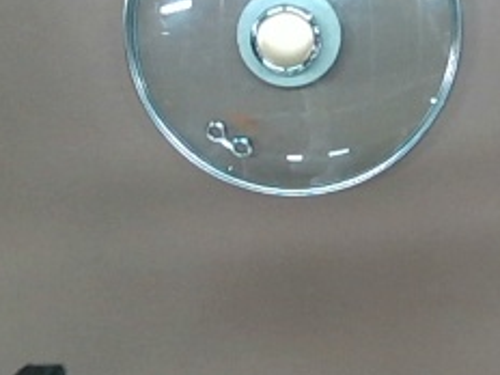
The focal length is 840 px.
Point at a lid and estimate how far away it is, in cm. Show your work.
Pixel: (292, 20)
Edge pixels: (128, 47), (457, 6)
Apparent size = √((457 − 128)² + (47 − 6)²) = 332 px
True size ≈ 23.7 cm
Distance from the camera = focal length × true size / apparent size = 840 × 23.7 / 332 = 60.0 cm
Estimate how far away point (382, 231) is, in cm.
61.6
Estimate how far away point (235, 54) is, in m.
0.601
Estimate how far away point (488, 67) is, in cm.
60.4
